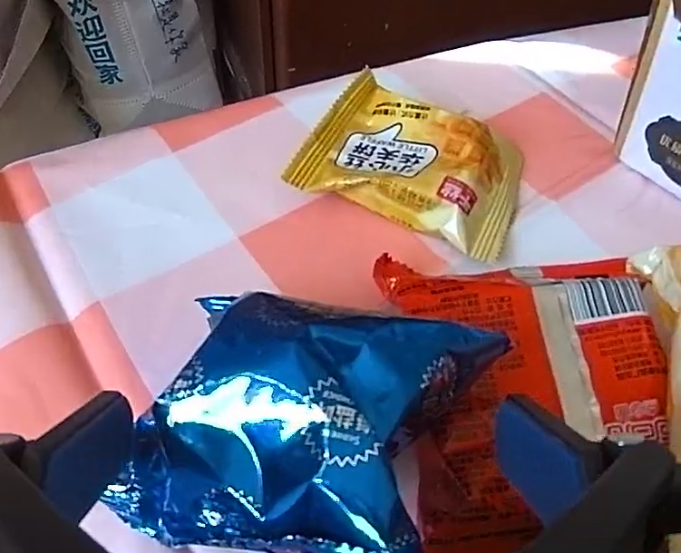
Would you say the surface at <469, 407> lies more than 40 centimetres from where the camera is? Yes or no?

no

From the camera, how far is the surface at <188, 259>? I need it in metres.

0.24 metres

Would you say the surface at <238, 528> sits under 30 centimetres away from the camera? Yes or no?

yes

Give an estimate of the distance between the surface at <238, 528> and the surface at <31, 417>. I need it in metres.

0.10 metres

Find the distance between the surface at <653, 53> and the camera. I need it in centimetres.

23 centimetres

